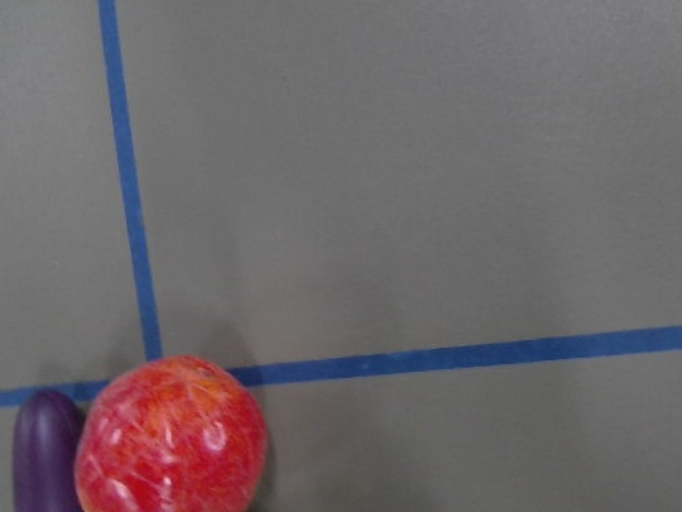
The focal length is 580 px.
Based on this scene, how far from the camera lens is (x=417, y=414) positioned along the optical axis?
0.833 ft

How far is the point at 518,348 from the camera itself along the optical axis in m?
0.243

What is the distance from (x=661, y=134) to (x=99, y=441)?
0.247 m

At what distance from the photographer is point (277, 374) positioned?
272mm

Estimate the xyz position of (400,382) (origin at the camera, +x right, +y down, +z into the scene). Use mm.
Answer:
(26, 56, 256)

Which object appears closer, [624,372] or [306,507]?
[624,372]

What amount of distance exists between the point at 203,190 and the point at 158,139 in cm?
3.6

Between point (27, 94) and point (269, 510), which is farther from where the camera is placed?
point (27, 94)

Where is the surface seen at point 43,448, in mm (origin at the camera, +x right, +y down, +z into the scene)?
(-139, 90, 274)

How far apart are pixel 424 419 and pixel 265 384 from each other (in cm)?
7.5

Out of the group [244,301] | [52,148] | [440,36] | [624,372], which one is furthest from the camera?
[52,148]

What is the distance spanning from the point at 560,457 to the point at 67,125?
11.16 inches

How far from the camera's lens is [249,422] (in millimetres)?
232

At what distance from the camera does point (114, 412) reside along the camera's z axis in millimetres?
222

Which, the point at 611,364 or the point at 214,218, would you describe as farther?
the point at 214,218

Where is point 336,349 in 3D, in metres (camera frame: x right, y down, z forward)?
(-0.002, 0.042, 0.264)

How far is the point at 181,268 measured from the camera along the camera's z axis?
0.936ft

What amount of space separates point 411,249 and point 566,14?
0.381 feet

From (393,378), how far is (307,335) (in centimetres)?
4.4

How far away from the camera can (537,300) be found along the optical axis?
0.790ft

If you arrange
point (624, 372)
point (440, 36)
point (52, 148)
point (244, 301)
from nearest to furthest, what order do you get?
point (624, 372) < point (440, 36) < point (244, 301) < point (52, 148)

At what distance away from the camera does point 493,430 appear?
9.66 inches

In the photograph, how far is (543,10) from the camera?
0.791ft
